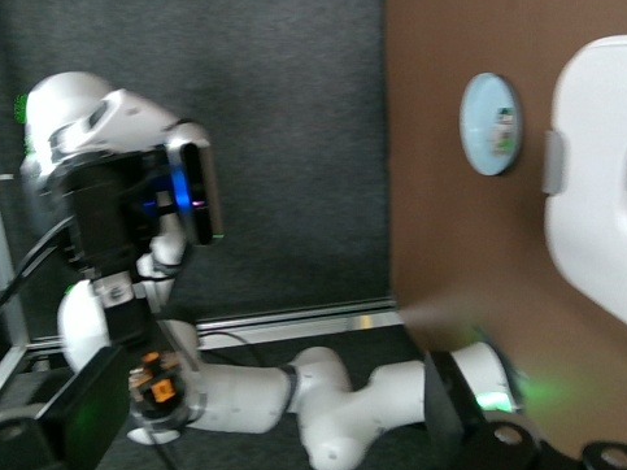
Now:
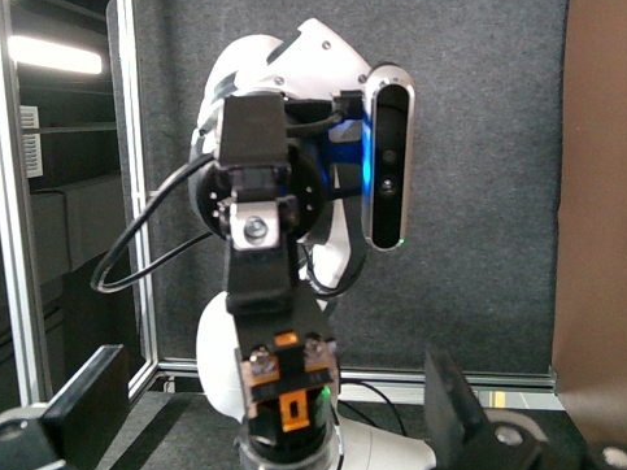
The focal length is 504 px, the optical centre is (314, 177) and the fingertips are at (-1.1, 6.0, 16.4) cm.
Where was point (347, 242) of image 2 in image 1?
[181, 232]
